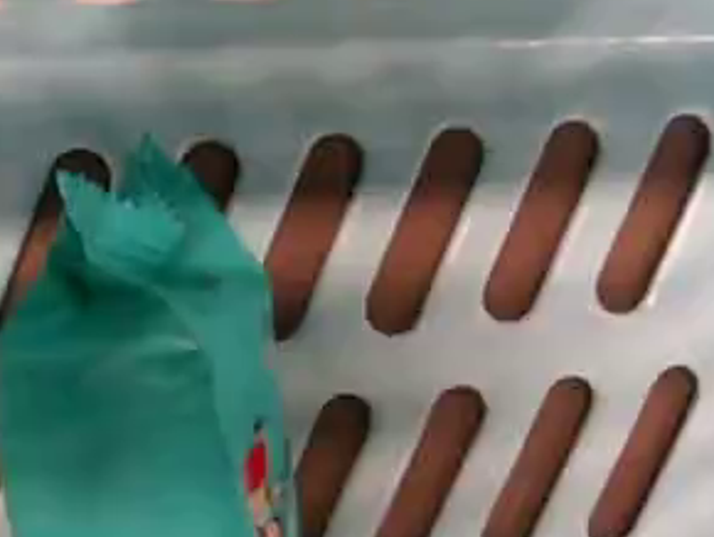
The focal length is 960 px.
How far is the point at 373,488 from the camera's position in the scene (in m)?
0.178

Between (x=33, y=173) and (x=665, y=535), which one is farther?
(x=665, y=535)

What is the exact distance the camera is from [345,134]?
167 mm

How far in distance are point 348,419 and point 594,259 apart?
54mm

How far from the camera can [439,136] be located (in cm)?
17.2

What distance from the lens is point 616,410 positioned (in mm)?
190

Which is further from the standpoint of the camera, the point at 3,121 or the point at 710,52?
the point at 710,52

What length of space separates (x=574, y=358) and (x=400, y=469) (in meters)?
0.039

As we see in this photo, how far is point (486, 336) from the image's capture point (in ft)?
0.590

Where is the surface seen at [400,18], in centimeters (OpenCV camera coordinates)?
(0.6, -4.1, 16.3)

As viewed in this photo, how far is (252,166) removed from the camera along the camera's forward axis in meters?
0.163

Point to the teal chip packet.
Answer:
[146,530]

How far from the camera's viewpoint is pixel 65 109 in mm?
153

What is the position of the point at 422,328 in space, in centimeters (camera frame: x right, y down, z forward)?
(1.1, 1.1, 17.6)

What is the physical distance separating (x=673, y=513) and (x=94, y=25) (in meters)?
0.144

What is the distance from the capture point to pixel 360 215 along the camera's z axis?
0.557 feet

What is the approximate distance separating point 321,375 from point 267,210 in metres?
0.031

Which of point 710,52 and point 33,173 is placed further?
point 710,52
